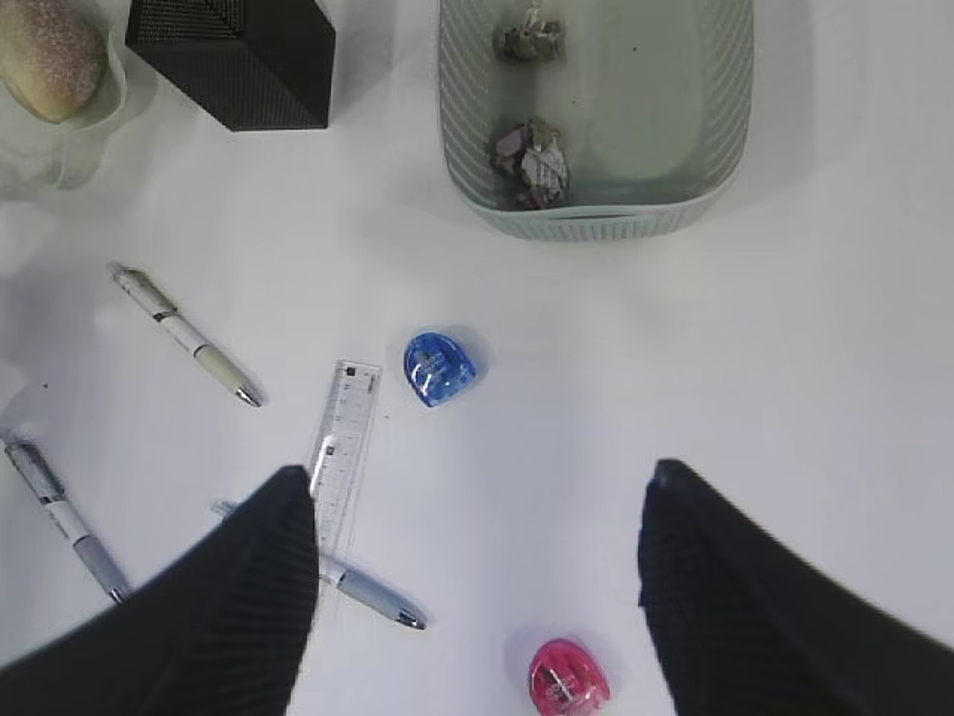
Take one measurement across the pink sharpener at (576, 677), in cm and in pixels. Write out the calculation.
Physical size ≈ 3.9 cm
Opposite edges: (529, 677), (604, 677)
Size in pixels = 604 - 529 = 75 px
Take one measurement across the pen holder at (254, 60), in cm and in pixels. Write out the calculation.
Physical size ≈ 11.3 cm
Opposite edges: (152, 65), (331, 65)
Size in pixels = 331 - 152 = 179 px
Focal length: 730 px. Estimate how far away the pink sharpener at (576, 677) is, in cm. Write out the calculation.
Depth = focal length · physical size / size in pixels = 730 · 3.9 / 75 = 38.0 cm
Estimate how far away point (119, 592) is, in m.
0.457
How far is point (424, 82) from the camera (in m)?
0.481
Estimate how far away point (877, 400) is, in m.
0.393
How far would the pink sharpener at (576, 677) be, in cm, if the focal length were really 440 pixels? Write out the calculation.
Depth = focal length · physical size / size in pixels = 440 · 3.9 / 75 = 22.9 cm
